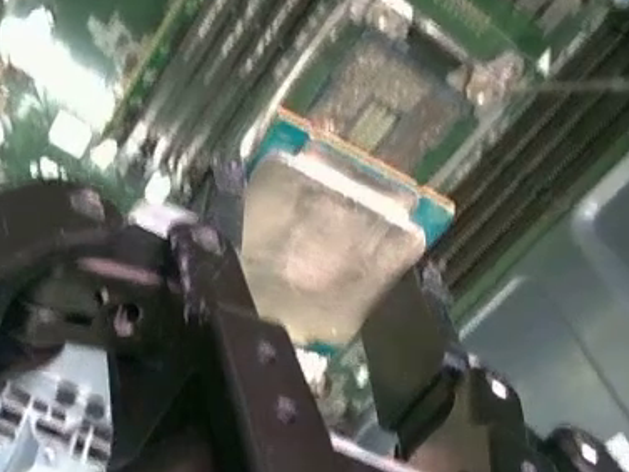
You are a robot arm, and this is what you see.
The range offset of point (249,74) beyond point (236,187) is 0.111 m.
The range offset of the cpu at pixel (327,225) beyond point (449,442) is 0.038 m.
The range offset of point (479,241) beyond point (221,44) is 0.046 m.
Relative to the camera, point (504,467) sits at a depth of 0.091 m.
